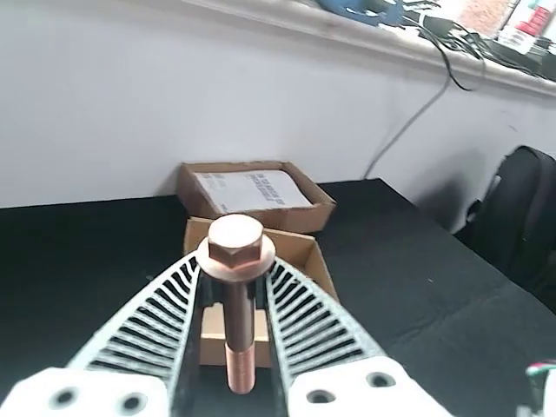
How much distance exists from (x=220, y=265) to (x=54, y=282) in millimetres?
360

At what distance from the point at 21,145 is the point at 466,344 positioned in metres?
0.637

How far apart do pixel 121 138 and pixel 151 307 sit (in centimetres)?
48.6

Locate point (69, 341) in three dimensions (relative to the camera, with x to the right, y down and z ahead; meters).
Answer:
(-0.179, 0.127, 0.354)

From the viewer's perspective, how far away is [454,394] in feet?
1.500

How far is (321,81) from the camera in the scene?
26.86 inches

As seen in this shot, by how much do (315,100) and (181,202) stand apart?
296 millimetres

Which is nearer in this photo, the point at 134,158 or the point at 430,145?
the point at 134,158

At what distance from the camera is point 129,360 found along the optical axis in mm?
86

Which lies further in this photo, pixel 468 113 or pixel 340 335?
pixel 468 113

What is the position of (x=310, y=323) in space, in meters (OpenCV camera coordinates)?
(0.010, 0.031, 0.098)

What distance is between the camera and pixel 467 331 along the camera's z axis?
0.583 m

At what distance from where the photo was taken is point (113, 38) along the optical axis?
0.471 metres

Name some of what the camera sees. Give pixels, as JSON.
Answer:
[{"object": "copper-coloured bolt", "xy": [237, 347]}]

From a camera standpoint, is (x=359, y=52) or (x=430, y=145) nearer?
(x=359, y=52)

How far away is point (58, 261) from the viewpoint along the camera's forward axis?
43.4 cm

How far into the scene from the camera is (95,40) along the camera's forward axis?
0.460 m

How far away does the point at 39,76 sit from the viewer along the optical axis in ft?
1.471
